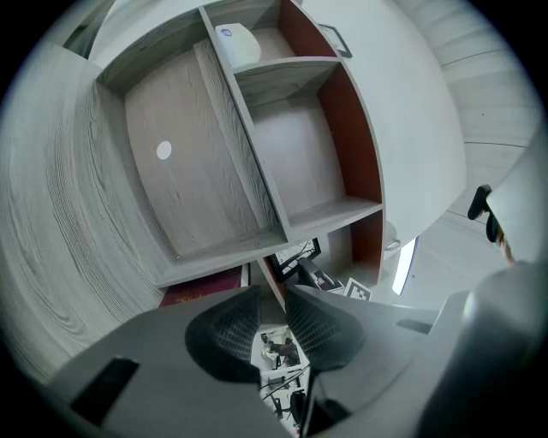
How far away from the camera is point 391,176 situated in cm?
35.8

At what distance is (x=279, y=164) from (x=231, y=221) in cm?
19.9

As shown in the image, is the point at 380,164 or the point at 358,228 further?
the point at 358,228

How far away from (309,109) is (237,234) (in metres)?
0.40

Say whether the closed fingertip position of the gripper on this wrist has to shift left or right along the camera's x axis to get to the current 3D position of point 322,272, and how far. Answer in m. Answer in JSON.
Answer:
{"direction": "right", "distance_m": 0.099}

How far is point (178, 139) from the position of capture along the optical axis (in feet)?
0.93

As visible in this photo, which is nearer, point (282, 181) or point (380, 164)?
point (380, 164)

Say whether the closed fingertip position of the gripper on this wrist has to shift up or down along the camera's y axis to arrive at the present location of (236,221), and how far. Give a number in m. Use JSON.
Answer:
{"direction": "up", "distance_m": 0.048}

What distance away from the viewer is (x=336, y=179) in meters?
0.34

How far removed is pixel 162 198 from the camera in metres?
0.32

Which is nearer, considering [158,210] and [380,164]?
[380,164]

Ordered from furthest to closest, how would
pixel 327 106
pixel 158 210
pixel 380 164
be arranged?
pixel 158 210 > pixel 327 106 > pixel 380 164

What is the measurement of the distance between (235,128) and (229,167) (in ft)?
0.34

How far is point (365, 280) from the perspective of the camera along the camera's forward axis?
33.4cm

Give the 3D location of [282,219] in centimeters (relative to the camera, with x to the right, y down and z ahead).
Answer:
(1.2, 0.1, 21.1)

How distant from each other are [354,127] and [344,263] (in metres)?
0.42

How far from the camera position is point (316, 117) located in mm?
293

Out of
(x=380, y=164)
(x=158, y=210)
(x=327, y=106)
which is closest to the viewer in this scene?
(x=380, y=164)

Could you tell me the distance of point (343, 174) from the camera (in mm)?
331

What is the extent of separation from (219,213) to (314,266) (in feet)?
0.92

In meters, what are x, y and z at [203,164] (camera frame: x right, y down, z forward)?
(-0.190, -0.146, 0.305)

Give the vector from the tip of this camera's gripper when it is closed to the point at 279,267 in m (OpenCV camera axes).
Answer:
(0.004, 0.067, 0.200)

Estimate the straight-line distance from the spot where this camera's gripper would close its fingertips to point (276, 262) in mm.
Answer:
203

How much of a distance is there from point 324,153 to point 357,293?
351 millimetres

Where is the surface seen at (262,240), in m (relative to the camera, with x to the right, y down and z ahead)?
(-0.026, 0.046, 0.270)

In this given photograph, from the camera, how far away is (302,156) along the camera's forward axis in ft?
1.05

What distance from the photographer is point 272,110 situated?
0.911 ft
